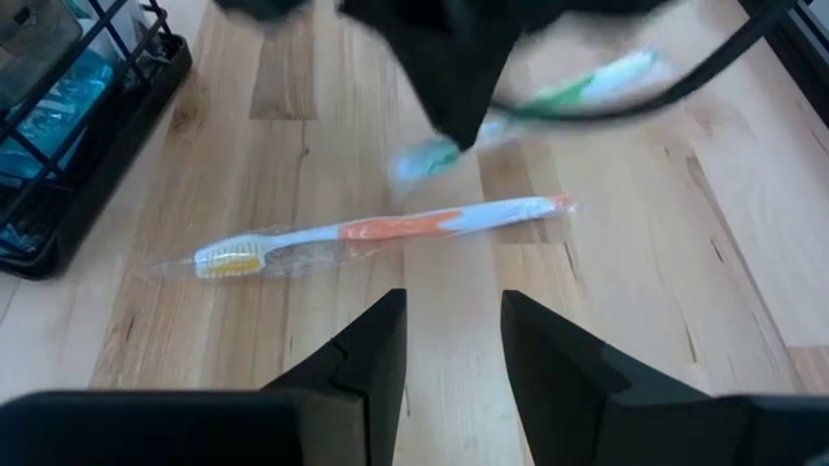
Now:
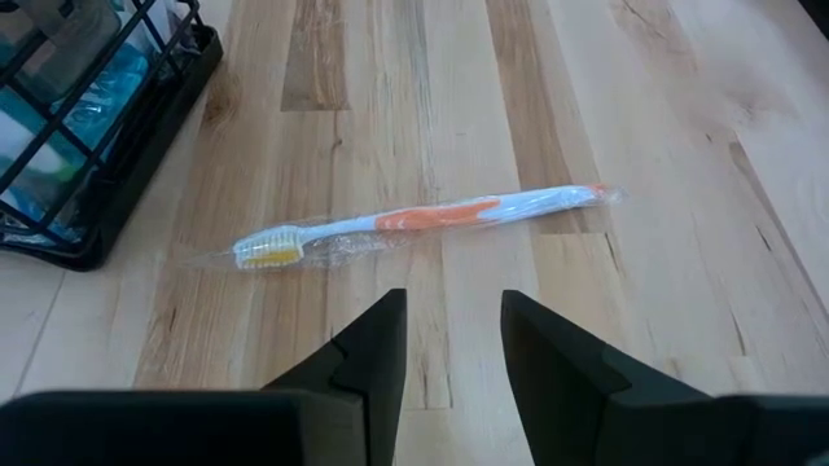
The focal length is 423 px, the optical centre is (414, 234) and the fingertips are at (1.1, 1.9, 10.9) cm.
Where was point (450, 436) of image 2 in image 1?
[407, 444]
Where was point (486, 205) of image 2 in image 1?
[448, 215]
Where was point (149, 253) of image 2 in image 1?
[108, 261]
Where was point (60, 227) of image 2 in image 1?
[14, 235]
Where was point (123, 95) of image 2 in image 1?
[85, 102]
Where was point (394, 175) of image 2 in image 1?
[359, 185]
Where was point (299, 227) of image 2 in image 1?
[262, 236]
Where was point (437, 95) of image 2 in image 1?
[404, 106]
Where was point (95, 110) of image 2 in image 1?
[55, 117]
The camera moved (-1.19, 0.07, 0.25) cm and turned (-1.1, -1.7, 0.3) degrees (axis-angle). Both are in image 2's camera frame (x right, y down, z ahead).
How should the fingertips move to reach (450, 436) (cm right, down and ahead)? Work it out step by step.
Match in image 1: (407, 444)
Lens distortion: small
Corrected for the turn = (407, 444) rotated by (1.1, 1.7, -0.3) degrees = (421, 434)
Disparity in x = 421 - 450 = -29 px
Pixels from centre = 421 - 414 = 7 px
Depth = (focal length * move right - pixels from centre * move ahead) / disparity = (423 * (-1.19) - 7 * 0.25) / (-29) = (-503.37 - 1.75) / (-29) = -505.12 / (-29) = 17.4 cm
Right of the camera = (x - centre x) * depth / focal length = (450 - 414) * 17.4 / 423 = 1.5 cm
Down from the camera = (y - centre y) * depth / focal length = (436 - 234) * 17.4 / 423 = 8.3 cm
Offset = (right, down, depth) - fingertips = (1.5, 8.3, 17.4) - (1.1, 1.9, 10.9) = (0.4, 6.4, 6.5) cm
Would closing now pinch that exact spot? no
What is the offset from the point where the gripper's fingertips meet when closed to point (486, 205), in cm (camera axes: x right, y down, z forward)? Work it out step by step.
Match in image 1: (448, 215)
Lens distortion: small
Corrected for the turn = (448, 215) rotated by (1.1, 1.7, -0.3) degrees = (461, 207)
Disparity in x = 461 - 486 = -25 px
Pixels from centre = 461 - 414 = 47 px
Depth = (focal length * move right - pixels from centre * move ahead) / disparity = (423 * (-1.19) - 47 * 0.25) / (-25) = (-503.37 - 11.75) / (-25) = -515.12 / (-25) = 20.6 cm
Right of the camera = (x - centre x) * depth / focal length = (486 - 414) * 20.6 / 423 = 3.5 cm
Down from the camera = (y - centre y) * depth / focal length = (205 - 234) * 20.6 / 423 = -1.4 cm
Offset = (right, down, depth) - fingertips = (3.5, -1.4, 20.6) - (1.1, 1.9, 10.9) = (2.4, -3.3, 9.7) cm
Would closing now pinch that exact spot? no
